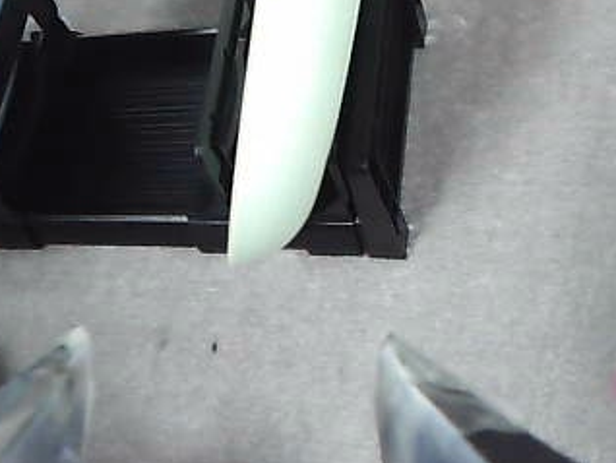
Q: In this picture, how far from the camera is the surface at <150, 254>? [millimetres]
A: Its depth is about 411 millimeters.
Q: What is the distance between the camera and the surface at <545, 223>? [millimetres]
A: About 366 millimeters from the camera.
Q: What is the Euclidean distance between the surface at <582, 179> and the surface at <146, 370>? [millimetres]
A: 203 millimeters or so.
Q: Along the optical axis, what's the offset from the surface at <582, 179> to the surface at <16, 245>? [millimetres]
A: Close to 60 millimeters.
